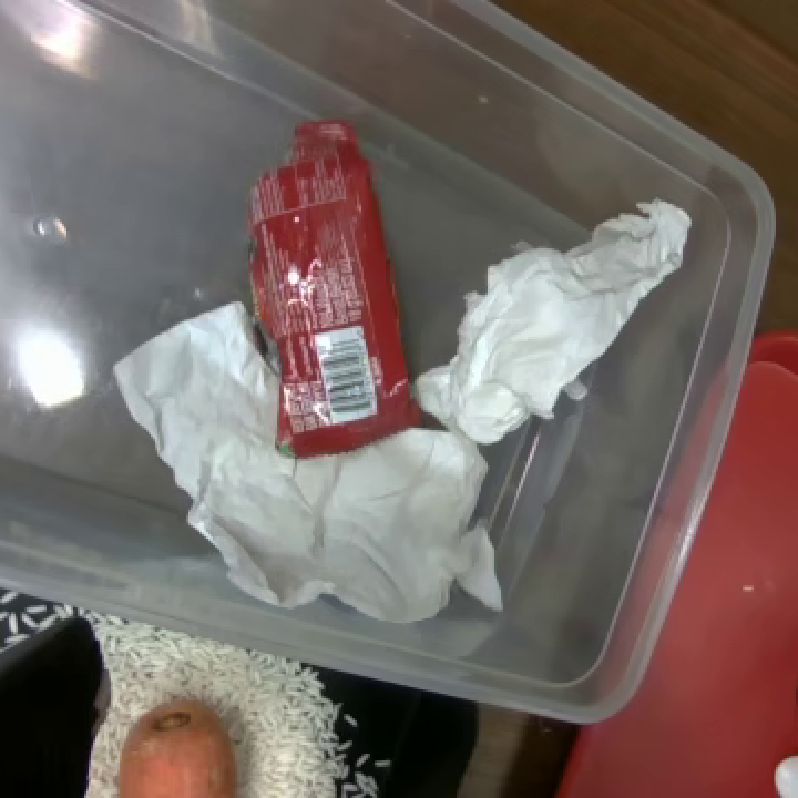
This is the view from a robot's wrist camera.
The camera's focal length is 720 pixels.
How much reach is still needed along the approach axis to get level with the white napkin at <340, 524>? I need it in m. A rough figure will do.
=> approx. 0.14 m
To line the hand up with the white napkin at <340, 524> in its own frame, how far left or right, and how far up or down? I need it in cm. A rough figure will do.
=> 4 cm left, 8 cm down
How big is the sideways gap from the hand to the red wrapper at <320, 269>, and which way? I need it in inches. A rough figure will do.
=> 2 in left
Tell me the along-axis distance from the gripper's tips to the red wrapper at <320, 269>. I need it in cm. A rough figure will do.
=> approx. 17 cm
